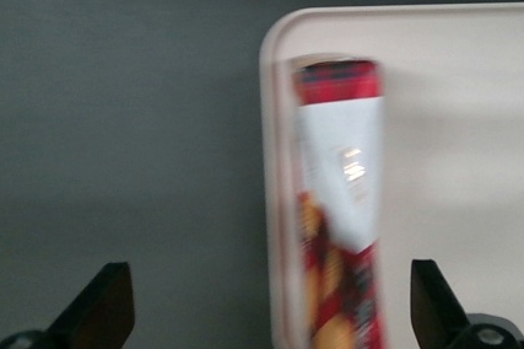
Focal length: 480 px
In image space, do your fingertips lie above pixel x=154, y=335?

Yes.

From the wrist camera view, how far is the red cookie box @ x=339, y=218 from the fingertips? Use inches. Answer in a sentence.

From the end effector fingertips to the red cookie box @ x=339, y=218 it is 3.2 in.

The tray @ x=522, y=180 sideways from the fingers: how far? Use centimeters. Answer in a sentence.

To be in line with the tray @ x=522, y=180, the fingertips should slide 17.3 cm to the right.

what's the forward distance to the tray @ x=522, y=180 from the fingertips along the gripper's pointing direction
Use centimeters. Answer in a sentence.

In the pointing direction, the distance still to close between the jaws and the tray @ x=522, y=180 is 17.9 cm.

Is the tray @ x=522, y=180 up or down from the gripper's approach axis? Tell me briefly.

Shift down.

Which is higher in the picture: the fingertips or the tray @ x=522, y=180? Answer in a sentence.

The tray @ x=522, y=180 is higher in the picture.

